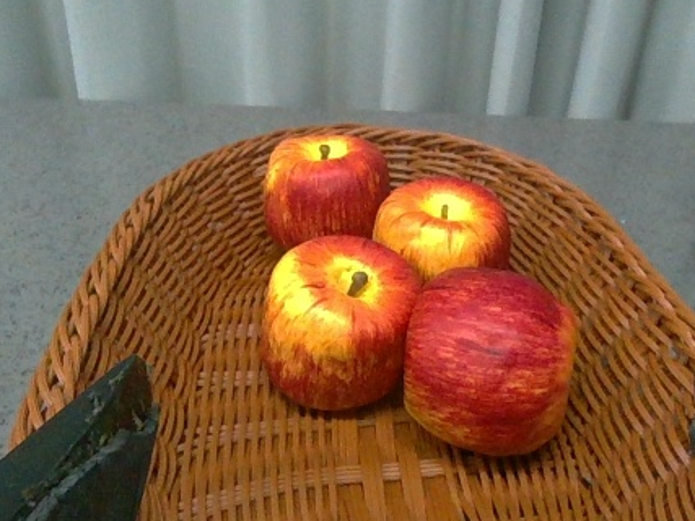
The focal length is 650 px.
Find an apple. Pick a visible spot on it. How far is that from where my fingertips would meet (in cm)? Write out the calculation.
Where the fingertips would meet: at (419, 343), depth ≈ 10.2 cm
Apple: at (492, 339), depth ≈ 22.5 cm
Ahead = object depth − fingertip depth = 22.5 − 10.2 = 12.3 cm
Right of the fingertips ≈ 3.8 cm
Down from the fingertips ≈ 2.1 cm
Distance = √(ahead² + right² + down²) = √(12.3² + 3.8² + 2.1²) = 13.0 cm
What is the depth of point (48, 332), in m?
0.333
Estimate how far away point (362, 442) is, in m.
0.261
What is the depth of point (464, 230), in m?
0.290
